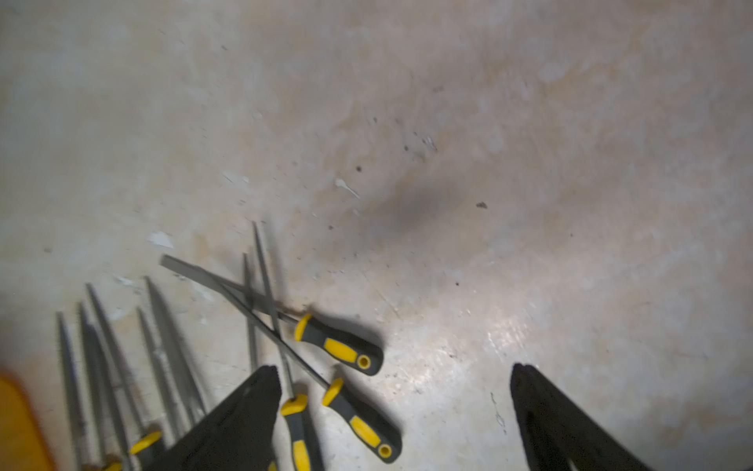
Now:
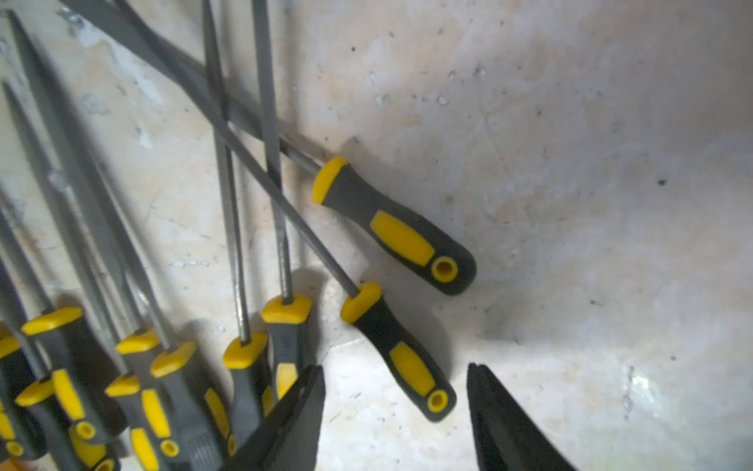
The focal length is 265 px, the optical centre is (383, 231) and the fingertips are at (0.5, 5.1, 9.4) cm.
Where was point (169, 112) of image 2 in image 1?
[216, 304]
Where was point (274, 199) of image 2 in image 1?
[278, 344]
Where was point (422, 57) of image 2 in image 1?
[329, 254]
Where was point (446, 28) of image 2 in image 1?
[337, 241]
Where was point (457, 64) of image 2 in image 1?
[345, 254]
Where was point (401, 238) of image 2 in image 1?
[339, 350]
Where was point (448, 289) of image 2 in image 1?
[369, 372]
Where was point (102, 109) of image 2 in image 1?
[183, 310]
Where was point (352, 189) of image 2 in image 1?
[310, 328]
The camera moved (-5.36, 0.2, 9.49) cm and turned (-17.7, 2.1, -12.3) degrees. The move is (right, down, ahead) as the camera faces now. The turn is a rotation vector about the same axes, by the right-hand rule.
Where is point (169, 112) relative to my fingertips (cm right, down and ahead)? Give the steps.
Same point in image 1: (216, 304)
Lens distortion: small, but non-square pixels can throw off triangulation
Estimated depth ≈ 9.4 cm
Right of the camera ≈ -7.6 cm
Down from the camera ≈ -4.0 cm
Offset = (right, down, depth) - fingertips = (-7.6, -4.0, 9.4) - (0.5, 5.1, 9.4) = (-8.1, -9.1, 0.0) cm
If I closed now, would that point be between the fingertips? no
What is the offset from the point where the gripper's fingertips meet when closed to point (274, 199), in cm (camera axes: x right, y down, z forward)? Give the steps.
Same point in image 1: (278, 344)
Lens distortion: small, but non-square pixels can throw off triangulation
Estimated depth ≈ 9.3 cm
Right of the camera = (x - centre x) × depth / focal length = (274 - 383) × 9.3 / 265 = -3.8 cm
Down from the camera = (y - centre y) × depth / focal length = (199 - 231) × 9.3 / 265 = -1.1 cm
Offset = (right, down, depth) - fingertips = (-3.8, -1.1, 9.3) - (0.5, 5.1, 9.4) = (-4.3, -6.2, -0.1) cm
If I closed now, would that point be between the fingertips? no
